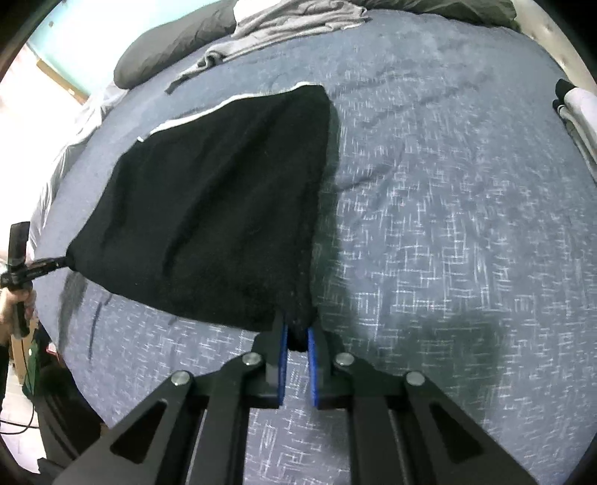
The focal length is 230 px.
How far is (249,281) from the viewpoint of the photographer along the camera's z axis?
0.523ft

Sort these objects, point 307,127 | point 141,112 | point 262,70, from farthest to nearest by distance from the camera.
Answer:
point 141,112
point 262,70
point 307,127

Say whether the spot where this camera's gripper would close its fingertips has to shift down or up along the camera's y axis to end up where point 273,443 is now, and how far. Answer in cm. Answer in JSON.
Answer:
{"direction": "down", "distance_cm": 10.5}

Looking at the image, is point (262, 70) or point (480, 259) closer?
point (480, 259)

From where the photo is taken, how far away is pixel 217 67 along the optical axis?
415 millimetres

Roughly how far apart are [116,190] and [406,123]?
1.331ft

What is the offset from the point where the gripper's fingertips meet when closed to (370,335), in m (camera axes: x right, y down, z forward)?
(0.050, 0.018, 0.018)

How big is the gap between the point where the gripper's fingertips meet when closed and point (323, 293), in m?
0.049

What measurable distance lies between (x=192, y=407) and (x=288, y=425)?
0.107 m

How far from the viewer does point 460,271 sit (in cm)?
13.9

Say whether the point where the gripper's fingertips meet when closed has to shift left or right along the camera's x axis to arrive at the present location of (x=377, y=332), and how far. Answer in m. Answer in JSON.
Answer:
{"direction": "right", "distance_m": 0.054}

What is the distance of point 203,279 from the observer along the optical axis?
170 mm

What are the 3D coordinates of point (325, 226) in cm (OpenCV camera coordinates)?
(2.5, -2.6, 19.6)

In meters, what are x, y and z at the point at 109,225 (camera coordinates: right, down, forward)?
(-0.256, -0.043, 0.235)

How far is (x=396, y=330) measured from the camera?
5.55 inches

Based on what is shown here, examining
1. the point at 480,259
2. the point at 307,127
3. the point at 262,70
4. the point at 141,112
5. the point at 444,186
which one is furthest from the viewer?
the point at 141,112

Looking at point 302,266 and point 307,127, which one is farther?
point 307,127

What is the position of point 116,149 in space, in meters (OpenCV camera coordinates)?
(-0.494, -0.292, 0.431)

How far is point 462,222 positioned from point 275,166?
170mm

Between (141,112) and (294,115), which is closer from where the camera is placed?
(294,115)

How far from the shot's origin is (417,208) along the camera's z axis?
0.561 ft

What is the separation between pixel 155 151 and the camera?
28.0cm

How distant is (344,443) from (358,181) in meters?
0.217

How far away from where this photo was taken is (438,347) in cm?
12.5

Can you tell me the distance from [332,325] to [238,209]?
12.0 cm

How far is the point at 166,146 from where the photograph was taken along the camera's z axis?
0.272m

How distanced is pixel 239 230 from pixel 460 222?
0.182 m
